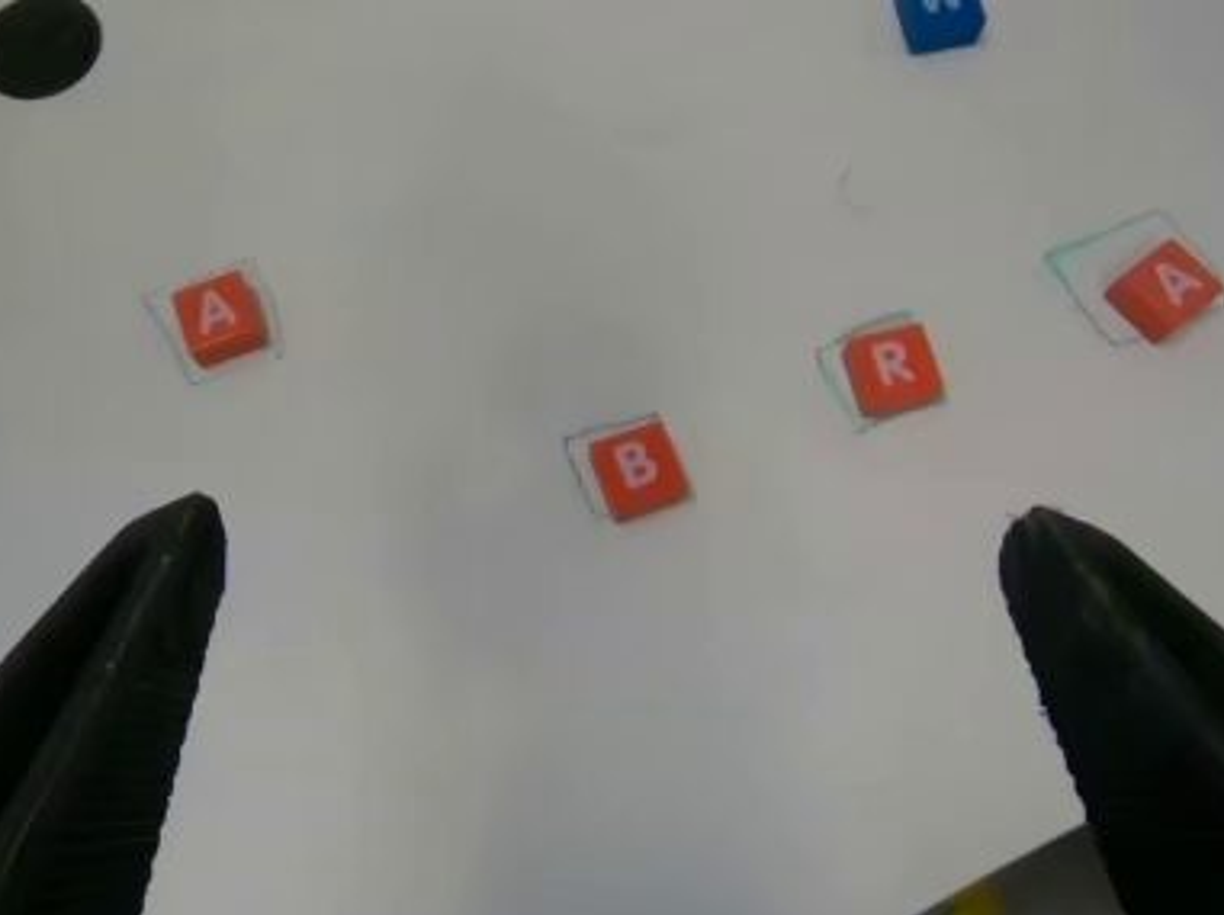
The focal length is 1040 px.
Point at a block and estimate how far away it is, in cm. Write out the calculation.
Pixel: (1167, 290)
Edges: (1132, 319), (1200, 261)
Apparent size = sqrt((1200 - 1132)**2 + (319 - 261)**2) = 89 px
True size ~ 3.5 cm
Depth = focal length * true size / apparent size = 1040 * 3.5 / 89 = 40.9 cm
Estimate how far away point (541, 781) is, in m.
0.38
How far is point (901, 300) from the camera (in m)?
0.42
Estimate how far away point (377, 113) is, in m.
0.46
